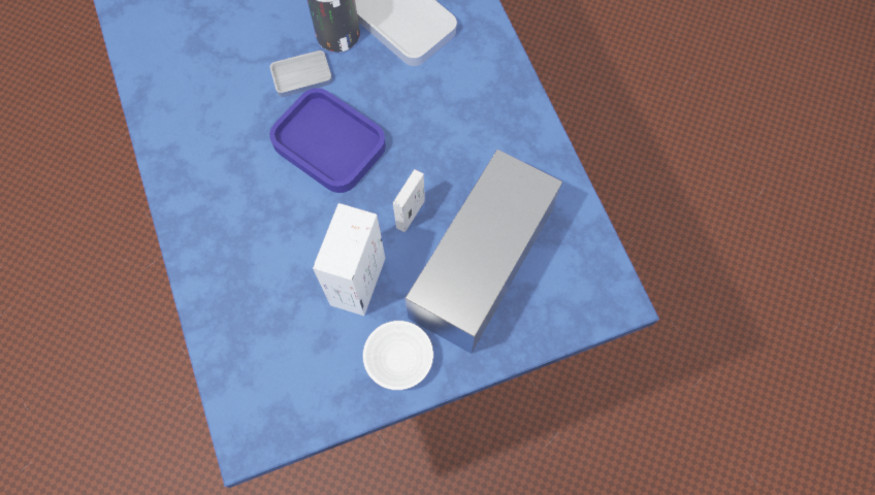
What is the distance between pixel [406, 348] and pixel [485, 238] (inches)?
6.9 in
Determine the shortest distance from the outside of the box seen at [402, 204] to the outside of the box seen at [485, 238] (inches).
2.6 in
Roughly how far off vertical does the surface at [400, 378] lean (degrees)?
45°
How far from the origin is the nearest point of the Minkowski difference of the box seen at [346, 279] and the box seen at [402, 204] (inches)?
1.8 in
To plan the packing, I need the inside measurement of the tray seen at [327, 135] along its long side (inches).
5.1 in
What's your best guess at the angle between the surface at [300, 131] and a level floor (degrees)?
0°
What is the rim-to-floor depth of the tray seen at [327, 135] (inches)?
0.6 in
